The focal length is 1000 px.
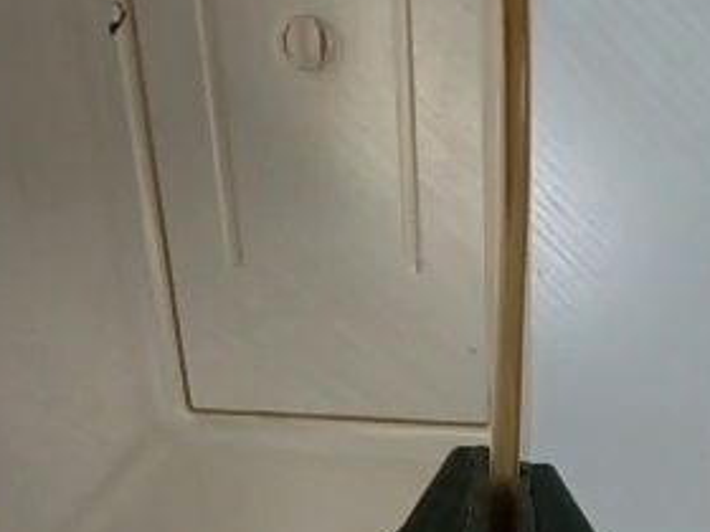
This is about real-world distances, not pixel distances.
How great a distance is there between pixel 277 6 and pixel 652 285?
142mm

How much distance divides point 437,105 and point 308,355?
78 mm

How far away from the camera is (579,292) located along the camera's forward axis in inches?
12.02

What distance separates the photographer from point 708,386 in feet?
1.060

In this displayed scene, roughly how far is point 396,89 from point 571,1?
60mm

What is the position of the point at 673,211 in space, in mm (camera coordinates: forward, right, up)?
(301, 99, 17)

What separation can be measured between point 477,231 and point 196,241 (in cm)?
7.5

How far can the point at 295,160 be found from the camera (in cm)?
26.7

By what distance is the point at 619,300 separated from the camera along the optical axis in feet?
1.010

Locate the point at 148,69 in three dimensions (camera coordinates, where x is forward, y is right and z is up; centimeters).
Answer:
(26.2, -5.0, 4.8)

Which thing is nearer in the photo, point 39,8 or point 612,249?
point 39,8

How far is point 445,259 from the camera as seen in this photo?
27.2cm

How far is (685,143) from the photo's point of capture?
295mm

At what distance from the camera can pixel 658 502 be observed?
13.18 inches

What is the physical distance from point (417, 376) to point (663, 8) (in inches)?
4.99

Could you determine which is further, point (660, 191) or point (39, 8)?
point (660, 191)

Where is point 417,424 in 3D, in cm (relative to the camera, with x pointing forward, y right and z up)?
(28.6, 1.8, -4.6)

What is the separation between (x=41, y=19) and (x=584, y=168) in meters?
0.149

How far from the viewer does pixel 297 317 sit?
11.03 inches

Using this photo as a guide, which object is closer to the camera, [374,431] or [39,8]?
[39,8]

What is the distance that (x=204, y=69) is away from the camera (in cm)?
26.2

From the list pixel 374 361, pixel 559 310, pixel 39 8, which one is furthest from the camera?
pixel 559 310

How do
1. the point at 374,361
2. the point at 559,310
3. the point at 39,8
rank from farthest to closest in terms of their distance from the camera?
1. the point at 559,310
2. the point at 374,361
3. the point at 39,8
